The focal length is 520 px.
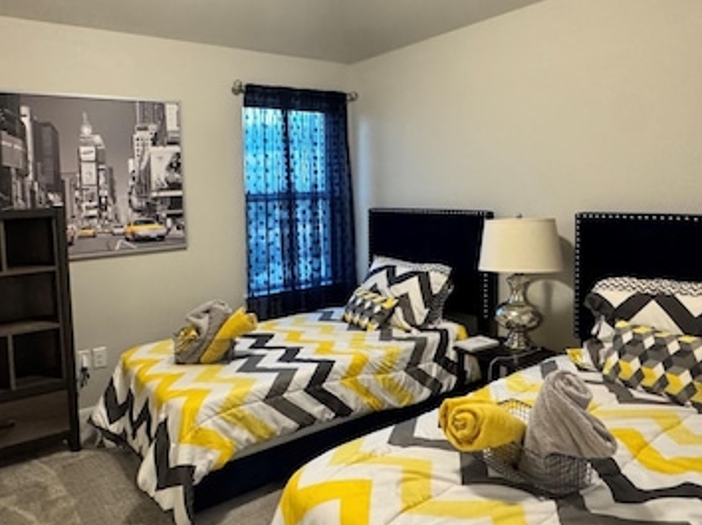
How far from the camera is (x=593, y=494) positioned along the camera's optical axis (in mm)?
1463

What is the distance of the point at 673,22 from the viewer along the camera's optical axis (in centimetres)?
245

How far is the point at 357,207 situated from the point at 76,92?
2179mm

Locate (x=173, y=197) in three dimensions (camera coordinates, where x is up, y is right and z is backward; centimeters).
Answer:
(43, -117, -324)

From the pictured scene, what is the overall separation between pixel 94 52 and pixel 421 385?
2.66 meters

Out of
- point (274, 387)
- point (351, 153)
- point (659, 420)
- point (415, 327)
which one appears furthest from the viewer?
point (351, 153)

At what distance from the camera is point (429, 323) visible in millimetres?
3095

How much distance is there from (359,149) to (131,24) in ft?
6.08

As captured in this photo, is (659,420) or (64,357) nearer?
(659,420)

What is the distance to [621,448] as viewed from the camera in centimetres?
169

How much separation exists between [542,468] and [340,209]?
275cm

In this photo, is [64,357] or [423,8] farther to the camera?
[423,8]

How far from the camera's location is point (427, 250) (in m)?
3.54

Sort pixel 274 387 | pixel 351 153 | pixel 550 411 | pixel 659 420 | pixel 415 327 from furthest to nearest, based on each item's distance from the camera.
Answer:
1. pixel 351 153
2. pixel 415 327
3. pixel 274 387
4. pixel 659 420
5. pixel 550 411

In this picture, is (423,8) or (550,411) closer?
(550,411)

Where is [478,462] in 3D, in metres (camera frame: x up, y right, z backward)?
(-0.56, 0.35, -1.58)

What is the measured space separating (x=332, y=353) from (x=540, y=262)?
113cm

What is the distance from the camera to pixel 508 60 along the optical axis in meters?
3.05

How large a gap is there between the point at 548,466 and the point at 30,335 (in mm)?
2697

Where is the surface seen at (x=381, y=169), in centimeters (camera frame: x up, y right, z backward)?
(71, 20, -390)

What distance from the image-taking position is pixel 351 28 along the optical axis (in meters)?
3.56

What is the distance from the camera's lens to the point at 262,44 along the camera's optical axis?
3.43 m

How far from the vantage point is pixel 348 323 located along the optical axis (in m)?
3.19
